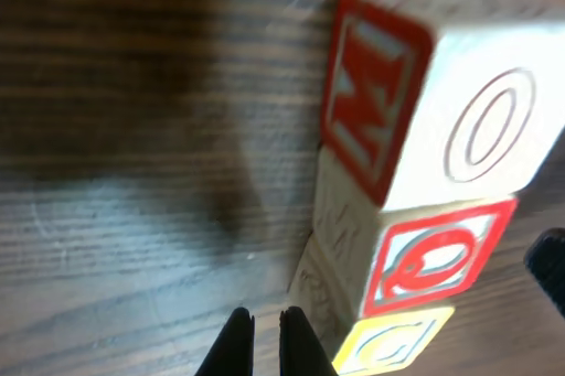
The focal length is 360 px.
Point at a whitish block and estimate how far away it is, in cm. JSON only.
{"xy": [374, 345], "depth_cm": 9.3}
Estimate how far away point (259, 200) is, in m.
0.092
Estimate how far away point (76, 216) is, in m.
0.082
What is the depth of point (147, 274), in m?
0.099
